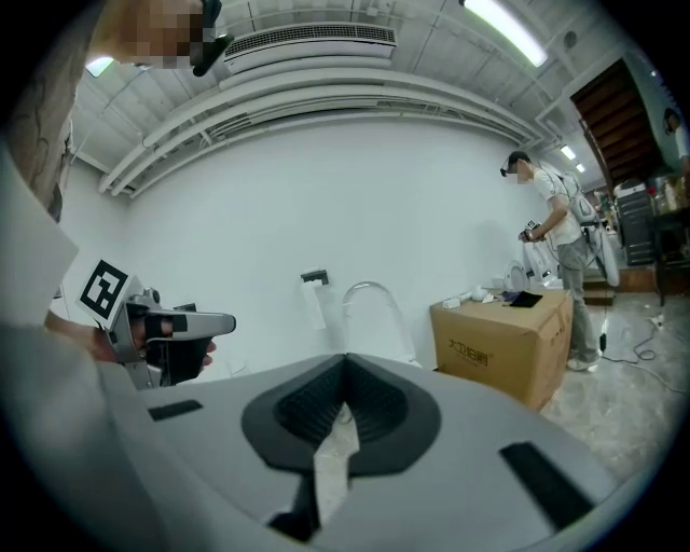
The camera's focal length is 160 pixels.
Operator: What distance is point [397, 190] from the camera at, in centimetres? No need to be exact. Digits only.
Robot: 122
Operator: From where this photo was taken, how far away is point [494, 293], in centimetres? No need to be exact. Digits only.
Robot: 94
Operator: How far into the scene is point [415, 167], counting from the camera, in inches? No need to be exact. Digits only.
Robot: 49
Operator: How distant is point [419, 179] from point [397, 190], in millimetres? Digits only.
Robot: 273
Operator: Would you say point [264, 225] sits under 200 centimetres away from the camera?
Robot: yep
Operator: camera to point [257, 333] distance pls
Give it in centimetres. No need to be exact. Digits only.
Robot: 110
